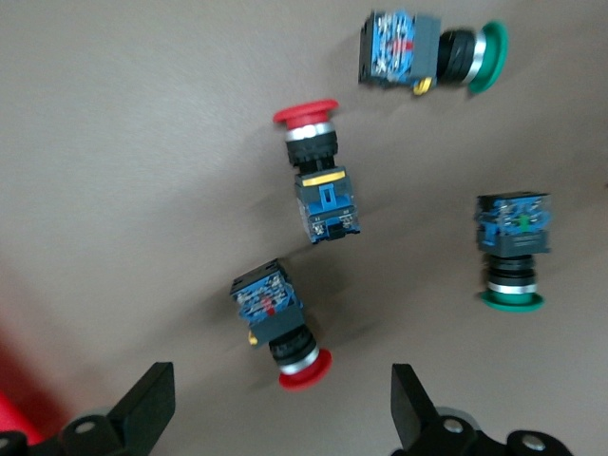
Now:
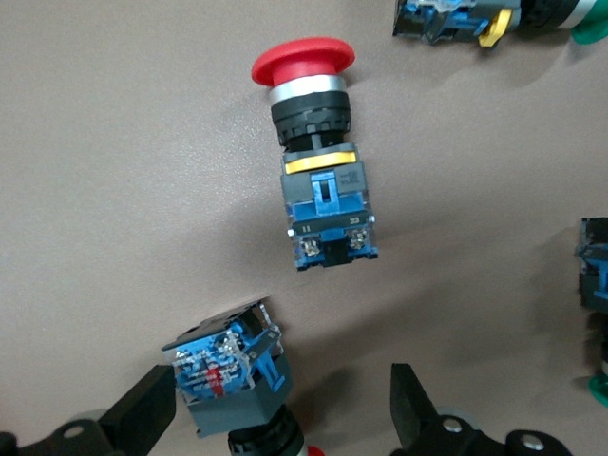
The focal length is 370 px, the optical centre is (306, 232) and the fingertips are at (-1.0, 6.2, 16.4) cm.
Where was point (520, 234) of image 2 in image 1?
[441, 208]
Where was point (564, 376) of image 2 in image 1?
[469, 293]
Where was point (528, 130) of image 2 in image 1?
[444, 143]
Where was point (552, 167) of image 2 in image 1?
[459, 165]
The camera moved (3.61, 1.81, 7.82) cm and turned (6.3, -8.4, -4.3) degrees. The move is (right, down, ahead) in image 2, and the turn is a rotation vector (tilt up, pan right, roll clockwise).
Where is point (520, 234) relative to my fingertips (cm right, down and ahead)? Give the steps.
In image 1: (441, 208)
Lens distortion: small
Without the rotation = (441, 208) rotated by (-6.3, 8.4, 4.3) degrees = (506, 262)
Parallax in y = 262 - 234 = 28 px
Pixels from centre = 262 - 232 = 30 px
Depth = (focal length * move down - pixels from centre * move ahead) / parallax = (370 * 1.81 - 30 * 7.82) / 28 = (669.7 - 234.6) / 28 = 435.1 / 28 = 15.5 cm
Right of the camera = (x - centre x) * depth / focal length = (520 - 306) * 15.5 / 370 = 9.0 cm
Down from the camera = (y - centre y) * depth / focal length = (234 - 232) * 15.5 / 370 = 0.1 cm
Offset = (right, down, depth) - fingertips = (9.0, 0.1, 15.5) - (-1.0, 6.2, 16.4) = (10.0, -6.1, -0.9) cm
Would the fingertips close on that exact spot? no
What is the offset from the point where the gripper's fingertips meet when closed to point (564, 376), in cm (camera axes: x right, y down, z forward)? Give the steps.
In image 1: (469, 293)
Lens distortion: small
Without the rotation = (469, 293) rotated by (-6.3, 8.4, 4.3) degrees = (537, 358)
Parallax in x = 537 - 564 = -27 px
Pixels from centre = 537 - 306 = 231 px
Depth = (focal length * move right - pixels from centre * move ahead) / parallax = (370 * 3.61 - 231 * 7.82) / (-27) = (1335.7 - 1806.42) / (-27) = -470.72 / (-27) = 17.4 cm
Right of the camera ≈ 12.3 cm
Down from the camera ≈ 6.9 cm
Offset = (right, down, depth) - fingertips = (12.3, 6.9, 17.4) - (-1.0, 6.2, 16.4) = (13.3, 0.7, 1.0) cm
Would the fingertips close on that exact spot? no
